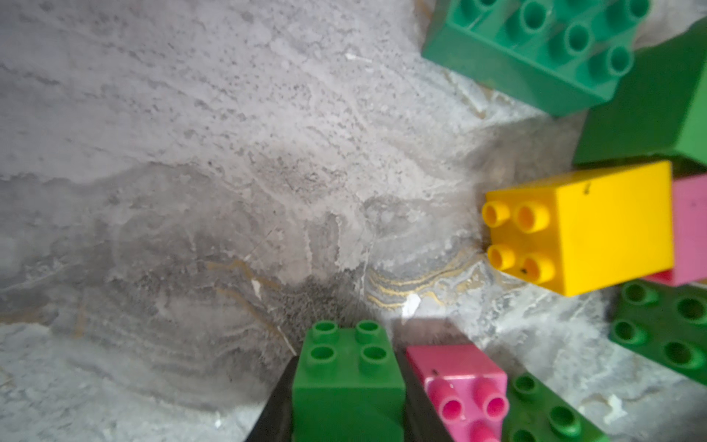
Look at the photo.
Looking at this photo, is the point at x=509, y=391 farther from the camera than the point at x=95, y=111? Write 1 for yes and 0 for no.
1
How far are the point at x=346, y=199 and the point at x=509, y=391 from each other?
10.6cm.
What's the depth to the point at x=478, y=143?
10.0cm.
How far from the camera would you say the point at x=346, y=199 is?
9.6cm.
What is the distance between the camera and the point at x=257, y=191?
9.2cm.
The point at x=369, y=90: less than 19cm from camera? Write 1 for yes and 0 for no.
1
